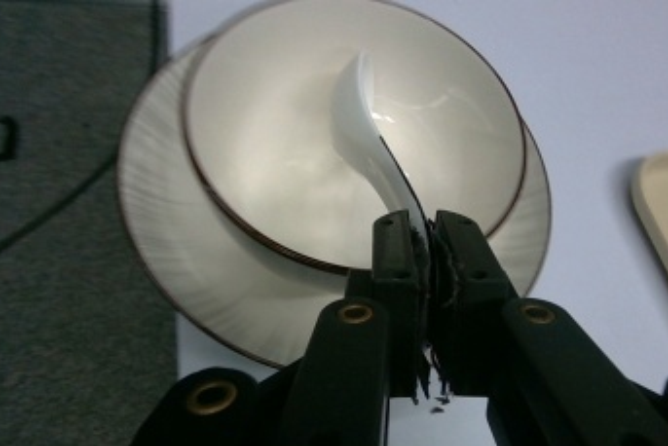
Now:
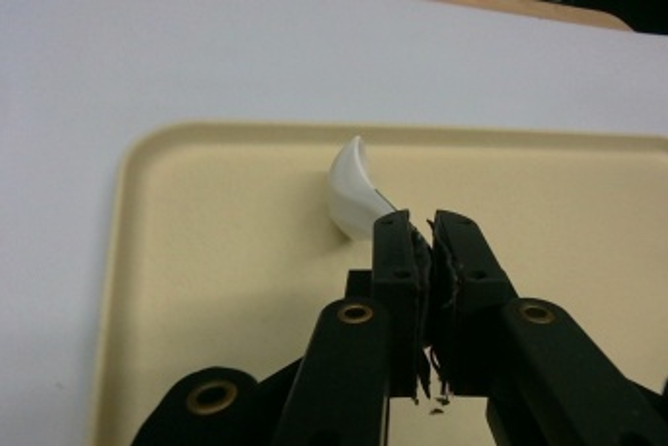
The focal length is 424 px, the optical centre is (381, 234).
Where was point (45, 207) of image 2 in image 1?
[594, 234]
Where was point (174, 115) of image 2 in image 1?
[613, 138]
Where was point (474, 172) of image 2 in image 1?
out of view
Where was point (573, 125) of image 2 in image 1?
out of view
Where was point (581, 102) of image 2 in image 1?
out of view
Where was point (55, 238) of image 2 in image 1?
[615, 260]
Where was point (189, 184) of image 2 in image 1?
[665, 207]
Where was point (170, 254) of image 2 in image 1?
out of view
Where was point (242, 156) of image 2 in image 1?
out of view
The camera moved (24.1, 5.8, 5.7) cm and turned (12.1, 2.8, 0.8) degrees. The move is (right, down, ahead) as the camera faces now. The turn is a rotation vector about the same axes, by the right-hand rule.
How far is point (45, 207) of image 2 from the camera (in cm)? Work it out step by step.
In image 1: (594, 234)
Lens distortion: small
With the camera's turn undone = (594, 234) rotated by (-12.1, -2.8, -0.8) degrees = (573, 321)
Disparity in x = 573 − 45 = 528 px
Pixels from centre = 573 − 381 = 192 px
Depth = (focal length × move right − pixels from centre × move ahead) / disparity = (424 × 24.1 − 192 × 5.7) / 528 = (10218.4 − 1094.4) / 528 = 9124 / 528 = 17.3 cm
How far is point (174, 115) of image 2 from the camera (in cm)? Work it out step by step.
In image 1: (613, 138)
Lens distortion: small
With the camera's turn undone = (613, 138) rotated by (-12.1, -2.8, -0.8) degrees = (581, 227)
Disparity in x = 581 − 174 = 407 px
Pixels from centre = 581 − 381 = 200 px
Depth = (focal length × move right − pixels from centre × move ahead) / disparity = (424 × 24.1 − 200 × 5.7) / 407 = (10218.4 − 1140) / 407 = 9078.4 / 407 = 22.3 cm
